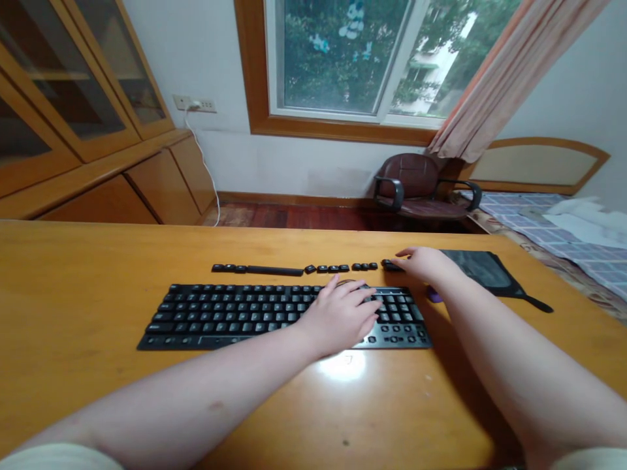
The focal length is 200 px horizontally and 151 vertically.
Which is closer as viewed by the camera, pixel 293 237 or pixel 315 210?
pixel 293 237

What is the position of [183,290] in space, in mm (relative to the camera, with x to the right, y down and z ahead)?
(-225, 128, 349)

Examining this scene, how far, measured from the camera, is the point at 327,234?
54.9cm

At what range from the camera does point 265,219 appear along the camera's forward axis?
1.757 metres

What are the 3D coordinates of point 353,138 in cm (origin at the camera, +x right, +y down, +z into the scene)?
(28.6, -93.3, 148.2)

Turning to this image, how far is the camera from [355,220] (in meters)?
1.839

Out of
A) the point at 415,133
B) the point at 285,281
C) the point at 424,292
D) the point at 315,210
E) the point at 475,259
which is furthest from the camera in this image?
the point at 315,210

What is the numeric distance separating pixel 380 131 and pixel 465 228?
3.675 feet

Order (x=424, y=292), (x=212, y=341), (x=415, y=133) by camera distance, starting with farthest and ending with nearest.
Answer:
(x=415, y=133)
(x=424, y=292)
(x=212, y=341)

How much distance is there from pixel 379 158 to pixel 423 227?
2.707 ft

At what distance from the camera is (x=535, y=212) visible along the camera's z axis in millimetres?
1404

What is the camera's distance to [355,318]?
271 millimetres

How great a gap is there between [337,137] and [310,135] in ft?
0.628

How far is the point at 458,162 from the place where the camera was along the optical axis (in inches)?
59.70

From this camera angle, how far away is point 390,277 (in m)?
0.452

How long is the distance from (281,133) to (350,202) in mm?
951

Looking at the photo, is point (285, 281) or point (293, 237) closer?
point (285, 281)

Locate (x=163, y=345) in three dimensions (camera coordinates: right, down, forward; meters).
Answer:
(-0.219, 0.214, 0.293)

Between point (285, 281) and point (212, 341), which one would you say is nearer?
point (212, 341)

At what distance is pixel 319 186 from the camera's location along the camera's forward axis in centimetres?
186.9

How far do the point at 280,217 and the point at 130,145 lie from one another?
1.075 m

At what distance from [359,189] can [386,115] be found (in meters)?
0.701

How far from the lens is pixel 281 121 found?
1327 mm
